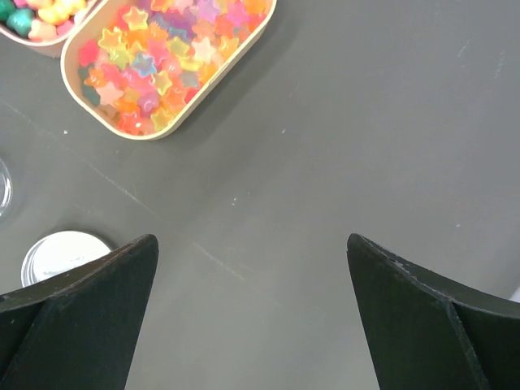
(1) Determine the axial distance between the fingertips and the lid at (63,251). Reply in plain English.
Solution: Looks like 0.074 m.
(2) What's the horizontal offset of the lid at (63,251) from the tool tip in this view? Reply in plain English.
Solution: 0.182 m left.
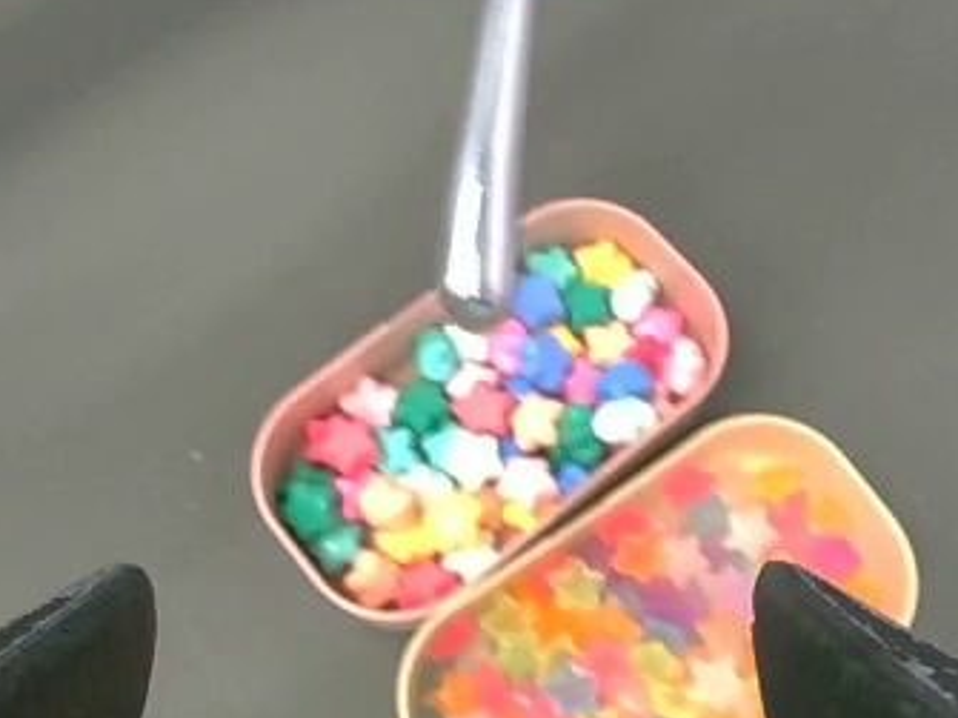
(3) Determine the axial distance between the fingertips and the lid at (579,699). Reply in plain English.
Solution: Looks like 0.109 m.
(4) What's the horizontal offset of the lid at (579,699) from the tool tip in this view? Reply in plain English.
Solution: 0.040 m right.
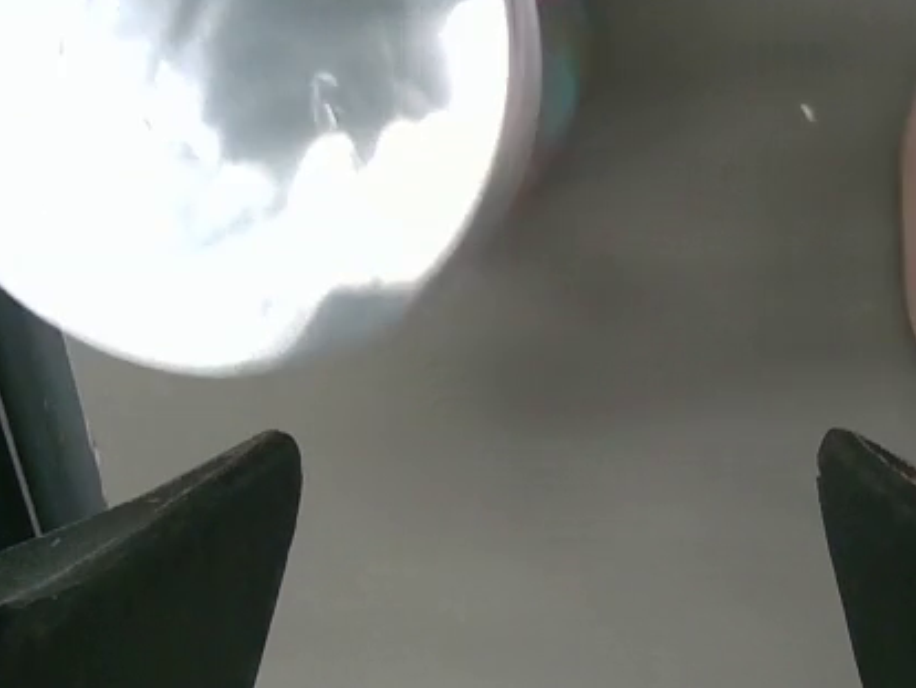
(5) Determine the axial distance between the fingertips and the round silver lid. Reply in plain English.
Solution: Looks like 0.013 m.
(6) What's the horizontal offset of the round silver lid from the tool tip in this view? Reply in plain English.
Solution: 0.043 m left.
